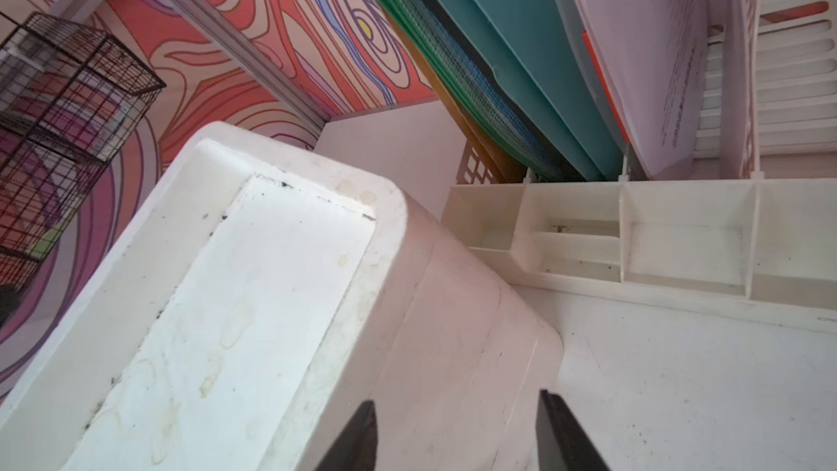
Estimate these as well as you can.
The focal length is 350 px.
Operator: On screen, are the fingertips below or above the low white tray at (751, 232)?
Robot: below
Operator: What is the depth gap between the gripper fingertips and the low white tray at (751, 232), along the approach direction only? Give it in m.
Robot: 0.144
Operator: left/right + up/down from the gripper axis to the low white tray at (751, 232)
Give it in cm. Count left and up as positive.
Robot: [-19.6, -2.3]
